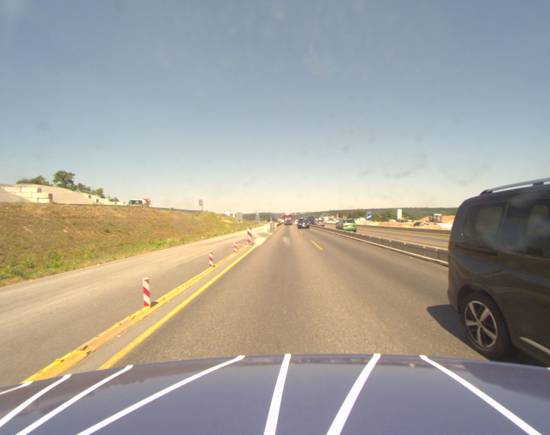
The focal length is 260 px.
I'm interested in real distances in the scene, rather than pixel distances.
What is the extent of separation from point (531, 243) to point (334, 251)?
35.6 feet

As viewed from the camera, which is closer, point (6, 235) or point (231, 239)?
point (6, 235)

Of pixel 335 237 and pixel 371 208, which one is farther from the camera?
pixel 371 208

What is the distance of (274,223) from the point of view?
46.5 metres

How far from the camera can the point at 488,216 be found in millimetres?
2752

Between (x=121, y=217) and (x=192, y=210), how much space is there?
21.7 meters

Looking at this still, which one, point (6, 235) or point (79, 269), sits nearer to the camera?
point (79, 269)

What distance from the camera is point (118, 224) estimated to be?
21.8 m

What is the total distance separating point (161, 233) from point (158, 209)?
9.14 metres

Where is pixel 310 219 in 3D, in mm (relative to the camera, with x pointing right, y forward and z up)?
(9992, 71884, -538)

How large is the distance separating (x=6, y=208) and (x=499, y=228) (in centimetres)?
2099

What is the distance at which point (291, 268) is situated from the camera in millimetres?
8891

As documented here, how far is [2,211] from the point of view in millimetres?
14828

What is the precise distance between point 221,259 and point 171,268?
2.42m

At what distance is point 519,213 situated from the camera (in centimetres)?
270

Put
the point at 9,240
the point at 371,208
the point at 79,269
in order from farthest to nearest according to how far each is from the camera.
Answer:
the point at 371,208 > the point at 9,240 > the point at 79,269

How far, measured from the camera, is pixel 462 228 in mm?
3046

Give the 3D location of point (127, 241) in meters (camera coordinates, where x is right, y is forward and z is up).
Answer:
(-10.67, 19.69, -1.72)

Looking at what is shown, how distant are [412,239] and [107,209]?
24.8 meters

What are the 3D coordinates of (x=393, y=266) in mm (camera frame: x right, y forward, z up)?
(3994, 8615, -1647)

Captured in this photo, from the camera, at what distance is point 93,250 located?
1565cm

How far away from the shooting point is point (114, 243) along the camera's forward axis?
59.5 feet

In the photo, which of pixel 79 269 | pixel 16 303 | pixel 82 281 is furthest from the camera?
pixel 79 269
